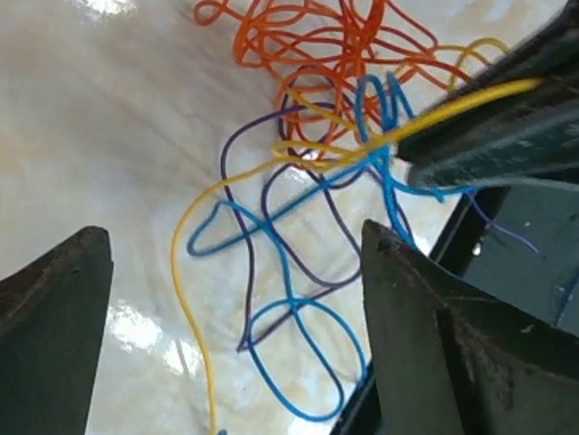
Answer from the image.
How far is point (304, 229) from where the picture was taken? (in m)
0.258 meters
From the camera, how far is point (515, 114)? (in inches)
5.2 inches
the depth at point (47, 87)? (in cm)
20.4 centimeters
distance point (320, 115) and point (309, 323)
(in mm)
85 millimeters
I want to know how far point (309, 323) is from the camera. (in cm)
26.2 centimeters
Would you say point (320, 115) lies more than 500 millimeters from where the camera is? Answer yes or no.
no
